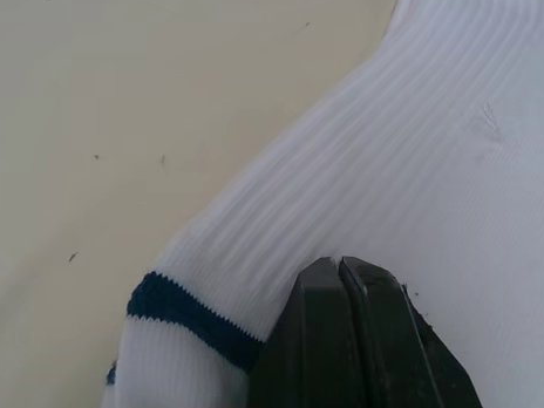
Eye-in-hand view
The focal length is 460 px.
I need to know: is the spot at (36,318) over 9 inches from the camera?
=> nope
How far would I have to move to get from the spot at (138,321) to the spot at (494,117) in a straight line?
=> 3.8 inches
Report the depth value at the spot at (460,400).
=> 2.3 inches
What is the distance between the camera and the spot at (405,191)?
=> 4.1 inches
Tell me the distance from the viewpoint to the spot at (494,117).
=> 4.6 inches
Would you say the spot at (318,130) is behind the spot at (138,321), depth-wise, from the camera's view?
=> yep
What is the distance between the camera and the spot at (265,164)?
=> 4.0 inches
